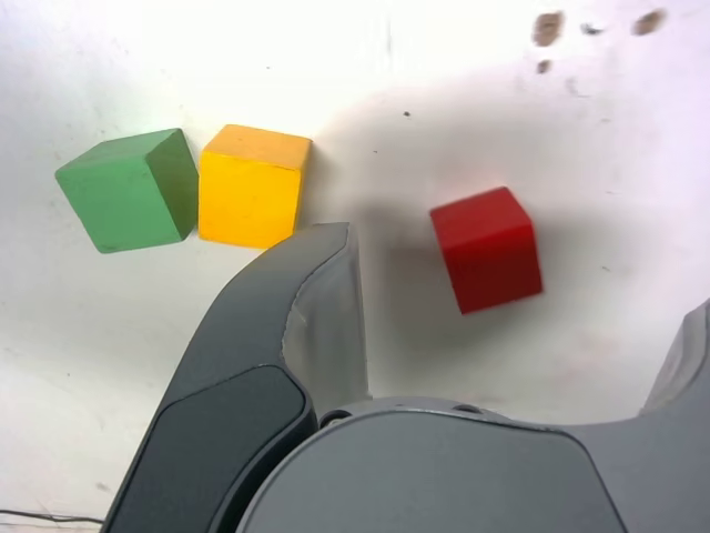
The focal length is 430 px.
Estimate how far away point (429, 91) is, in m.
0.19
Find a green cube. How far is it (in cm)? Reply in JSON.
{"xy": [129, 189], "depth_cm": 17.3}
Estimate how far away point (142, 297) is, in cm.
25.5
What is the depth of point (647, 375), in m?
0.28
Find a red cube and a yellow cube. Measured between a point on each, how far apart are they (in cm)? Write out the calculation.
Red cube: at (484, 230), depth ≈ 19.0 cm
Yellow cube: at (252, 167), depth ≈ 16.8 cm
Offset across the image ≈ 9.9 cm
Depth offset = 19.0 - 16.8 = 2.2 cm
Straight-line distance = √(offset across the image² + depth offset²) = √(9.9² + 2.2²) = 10.1 cm
